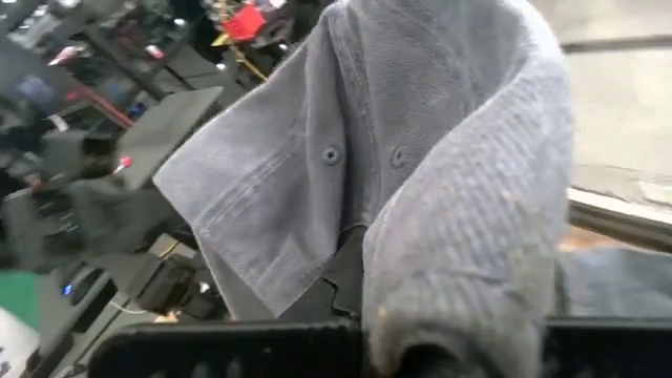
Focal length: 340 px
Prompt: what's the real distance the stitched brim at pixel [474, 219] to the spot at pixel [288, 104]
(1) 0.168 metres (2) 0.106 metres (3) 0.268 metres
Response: 2

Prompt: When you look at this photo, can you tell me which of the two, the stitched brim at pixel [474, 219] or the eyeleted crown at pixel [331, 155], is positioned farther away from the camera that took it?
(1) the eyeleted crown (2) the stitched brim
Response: 1

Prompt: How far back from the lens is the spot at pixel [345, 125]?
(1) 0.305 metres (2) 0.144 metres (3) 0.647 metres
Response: 2

